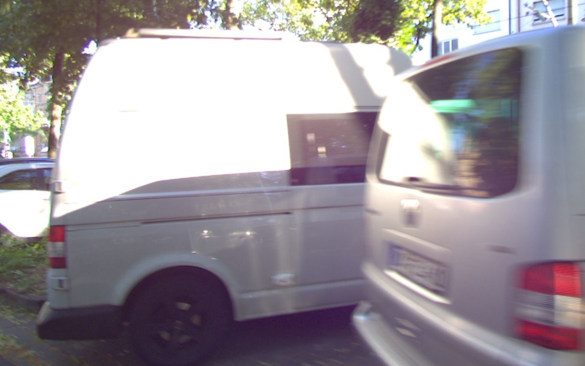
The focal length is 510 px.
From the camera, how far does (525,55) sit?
1793 mm

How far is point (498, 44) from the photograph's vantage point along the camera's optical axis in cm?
186

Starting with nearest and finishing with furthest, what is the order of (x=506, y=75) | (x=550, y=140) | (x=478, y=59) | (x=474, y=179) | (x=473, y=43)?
1. (x=550, y=140)
2. (x=506, y=75)
3. (x=474, y=179)
4. (x=478, y=59)
5. (x=473, y=43)

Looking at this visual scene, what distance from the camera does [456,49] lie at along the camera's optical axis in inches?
86.3

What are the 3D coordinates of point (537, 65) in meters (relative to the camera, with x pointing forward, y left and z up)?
(1.66, -0.84, 0.39)

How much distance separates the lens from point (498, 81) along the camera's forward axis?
1861 millimetres

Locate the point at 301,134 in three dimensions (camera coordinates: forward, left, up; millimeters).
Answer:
(3889, -71, 357)

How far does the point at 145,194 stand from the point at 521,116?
2.70 m

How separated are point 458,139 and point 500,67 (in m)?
0.36

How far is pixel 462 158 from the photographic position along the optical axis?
2.02 m

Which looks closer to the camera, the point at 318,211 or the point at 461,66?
the point at 461,66

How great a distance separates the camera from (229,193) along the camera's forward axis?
378 centimetres

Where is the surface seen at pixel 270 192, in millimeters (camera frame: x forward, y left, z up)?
(3840, 157, -71)

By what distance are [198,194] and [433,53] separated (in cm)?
199

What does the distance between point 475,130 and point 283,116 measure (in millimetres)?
2192

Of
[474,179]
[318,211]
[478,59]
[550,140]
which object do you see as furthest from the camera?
[318,211]

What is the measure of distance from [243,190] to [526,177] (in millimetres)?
2415

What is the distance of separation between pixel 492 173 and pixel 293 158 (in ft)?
7.38

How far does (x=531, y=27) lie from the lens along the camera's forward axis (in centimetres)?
174

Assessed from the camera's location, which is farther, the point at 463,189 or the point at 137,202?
the point at 137,202

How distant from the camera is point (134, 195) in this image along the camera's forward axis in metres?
3.67

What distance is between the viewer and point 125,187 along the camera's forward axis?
368 cm

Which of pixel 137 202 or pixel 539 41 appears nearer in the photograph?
pixel 539 41
